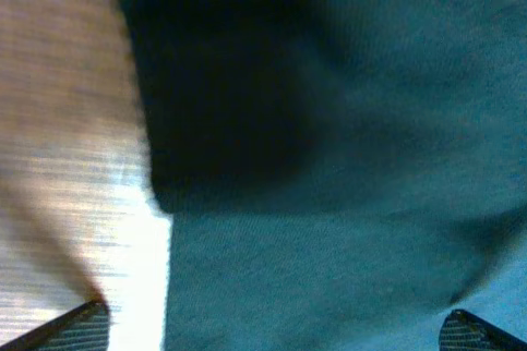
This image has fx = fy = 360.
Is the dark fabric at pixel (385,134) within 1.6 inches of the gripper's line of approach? No.
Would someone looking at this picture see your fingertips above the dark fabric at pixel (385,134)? No.
